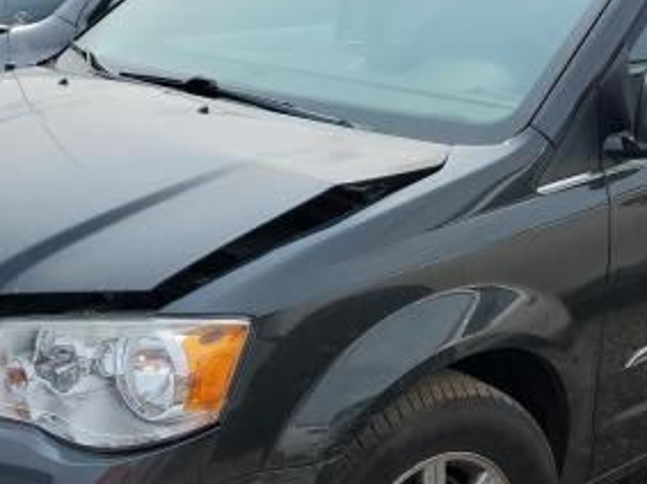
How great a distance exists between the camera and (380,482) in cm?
238

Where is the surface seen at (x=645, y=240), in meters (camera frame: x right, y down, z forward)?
(0.76, 0.00, 2.93)

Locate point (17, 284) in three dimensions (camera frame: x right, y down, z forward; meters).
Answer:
(-0.53, 0.07, 2.20)

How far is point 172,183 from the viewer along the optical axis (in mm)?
2465

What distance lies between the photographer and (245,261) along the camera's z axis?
7.40 feet

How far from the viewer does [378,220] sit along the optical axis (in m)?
2.41

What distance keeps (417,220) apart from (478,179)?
0.21 metres

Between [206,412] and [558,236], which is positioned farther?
[558,236]

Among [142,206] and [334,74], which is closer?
[142,206]

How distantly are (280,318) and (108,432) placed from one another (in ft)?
1.16

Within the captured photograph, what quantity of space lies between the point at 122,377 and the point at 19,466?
0.73 feet

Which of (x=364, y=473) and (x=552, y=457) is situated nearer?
(x=364, y=473)

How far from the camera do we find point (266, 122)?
289 cm

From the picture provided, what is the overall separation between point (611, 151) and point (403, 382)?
82cm

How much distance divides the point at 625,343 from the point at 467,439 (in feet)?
1.96

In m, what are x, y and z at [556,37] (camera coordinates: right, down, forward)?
(0.54, -0.47, 2.91)

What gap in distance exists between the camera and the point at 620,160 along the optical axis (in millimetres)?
2848

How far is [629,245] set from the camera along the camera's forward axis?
2.88 m

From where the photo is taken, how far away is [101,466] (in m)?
2.09

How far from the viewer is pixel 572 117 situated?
9.14 feet

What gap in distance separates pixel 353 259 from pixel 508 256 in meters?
0.42
